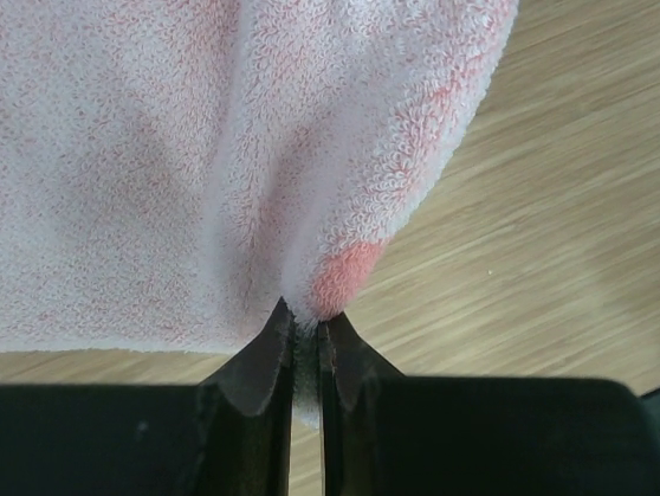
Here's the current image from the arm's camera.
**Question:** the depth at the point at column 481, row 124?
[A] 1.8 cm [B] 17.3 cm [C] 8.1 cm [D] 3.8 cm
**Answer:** B

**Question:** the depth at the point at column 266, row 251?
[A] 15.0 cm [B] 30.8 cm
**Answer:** A

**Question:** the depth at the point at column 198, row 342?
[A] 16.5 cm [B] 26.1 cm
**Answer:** A

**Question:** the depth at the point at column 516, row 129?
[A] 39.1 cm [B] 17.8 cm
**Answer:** B

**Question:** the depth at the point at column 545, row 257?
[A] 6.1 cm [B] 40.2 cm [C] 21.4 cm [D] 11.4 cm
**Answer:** C

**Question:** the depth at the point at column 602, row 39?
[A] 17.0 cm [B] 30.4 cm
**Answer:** A

